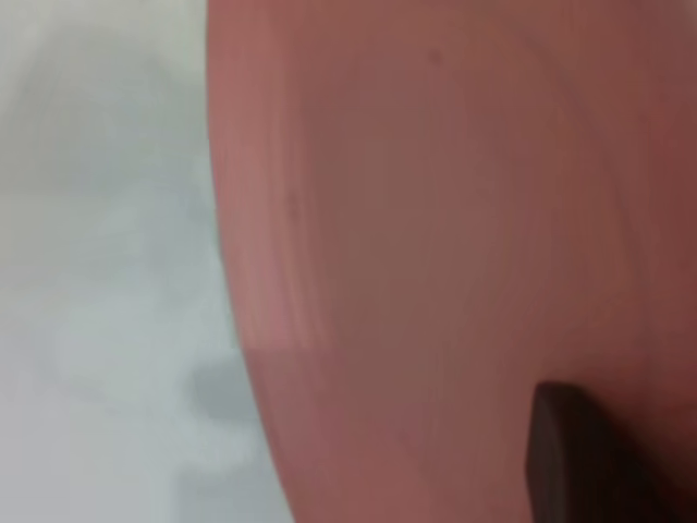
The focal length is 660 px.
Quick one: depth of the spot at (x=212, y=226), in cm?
Approx. 36.7 cm.

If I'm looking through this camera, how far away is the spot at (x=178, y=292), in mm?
Approx. 357 mm.

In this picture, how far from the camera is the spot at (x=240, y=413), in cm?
Approx. 35.4 cm.

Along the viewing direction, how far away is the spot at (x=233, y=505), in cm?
Approx. 34.6 cm.

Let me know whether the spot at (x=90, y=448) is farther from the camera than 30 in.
No.

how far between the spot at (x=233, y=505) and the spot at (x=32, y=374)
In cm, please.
Approx. 12.1 cm.

